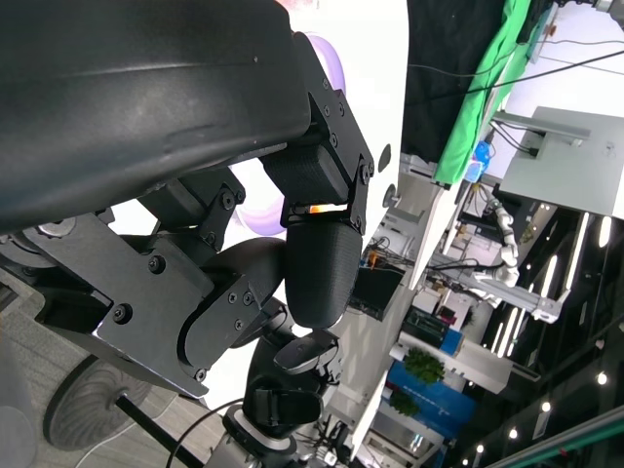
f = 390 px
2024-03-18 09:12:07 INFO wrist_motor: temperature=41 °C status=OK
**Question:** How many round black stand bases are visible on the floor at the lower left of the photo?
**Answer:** There is one round black stand base visible on the floor at the lower left.

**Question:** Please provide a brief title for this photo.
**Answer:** Robotic gripper above a white table

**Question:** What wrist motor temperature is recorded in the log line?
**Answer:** The recorded wrist motor temperature is 41 °C.

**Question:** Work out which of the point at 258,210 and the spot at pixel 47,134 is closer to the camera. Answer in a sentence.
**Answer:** The spot at pixel 47,134 is closer to the camera.

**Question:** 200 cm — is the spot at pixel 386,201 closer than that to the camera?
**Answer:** Yes

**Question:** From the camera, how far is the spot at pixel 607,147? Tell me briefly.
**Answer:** Maybe 133.9 cm.

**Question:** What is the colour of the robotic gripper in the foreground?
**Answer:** The robotic gripper in the foreground is black.

